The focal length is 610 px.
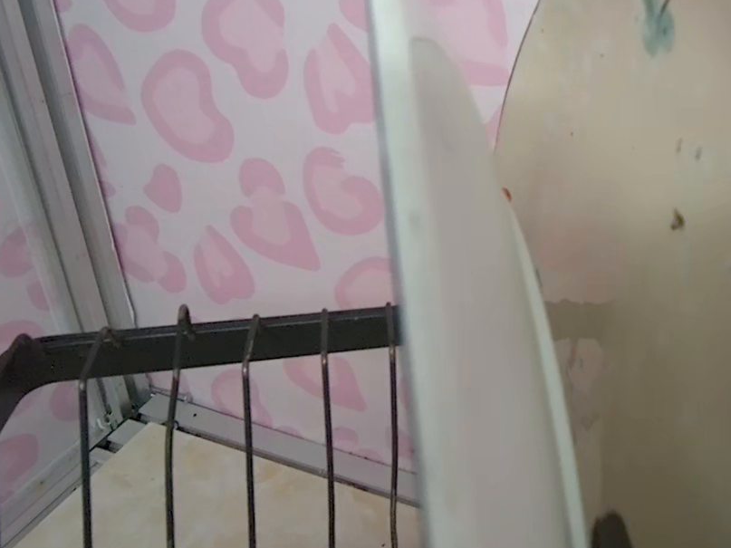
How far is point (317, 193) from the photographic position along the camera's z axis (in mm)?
435

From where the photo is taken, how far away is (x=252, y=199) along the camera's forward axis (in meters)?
0.467

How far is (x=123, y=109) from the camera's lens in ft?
1.587

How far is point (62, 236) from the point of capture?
0.534 m

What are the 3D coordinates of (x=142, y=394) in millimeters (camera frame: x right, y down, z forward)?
(-178, 93, 621)

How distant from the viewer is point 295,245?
0.467m

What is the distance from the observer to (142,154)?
0.497 meters

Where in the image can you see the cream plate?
[706,228]

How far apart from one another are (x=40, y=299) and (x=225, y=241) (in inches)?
6.08

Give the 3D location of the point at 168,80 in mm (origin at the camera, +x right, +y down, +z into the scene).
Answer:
(-123, -122, 452)

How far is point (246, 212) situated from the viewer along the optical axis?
0.474 metres

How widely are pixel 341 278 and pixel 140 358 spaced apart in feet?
0.728

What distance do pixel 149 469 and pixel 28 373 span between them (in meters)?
0.317

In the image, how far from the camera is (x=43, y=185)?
1.672ft
